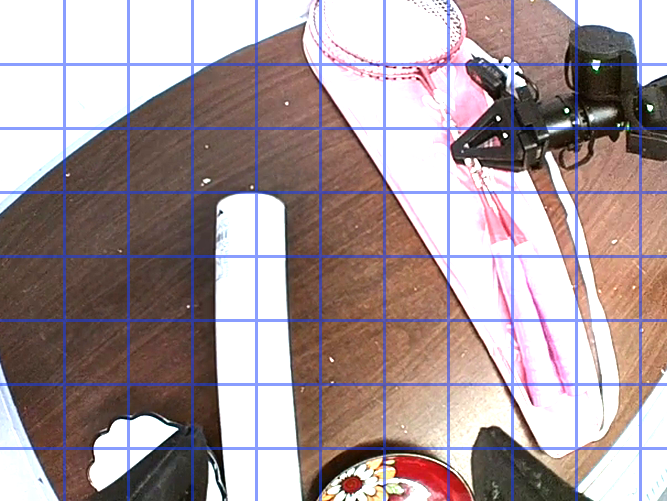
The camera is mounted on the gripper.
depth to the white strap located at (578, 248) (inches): 14.9
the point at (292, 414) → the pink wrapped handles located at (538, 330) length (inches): 10.0
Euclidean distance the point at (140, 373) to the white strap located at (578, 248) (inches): 20.1
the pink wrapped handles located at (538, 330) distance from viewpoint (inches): 13.0
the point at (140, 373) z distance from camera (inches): 13.0
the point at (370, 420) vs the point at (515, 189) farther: point at (515, 189)
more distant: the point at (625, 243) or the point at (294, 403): point at (625, 243)
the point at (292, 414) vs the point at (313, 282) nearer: point at (292, 414)
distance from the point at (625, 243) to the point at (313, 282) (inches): 15.9
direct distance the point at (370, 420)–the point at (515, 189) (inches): 11.8
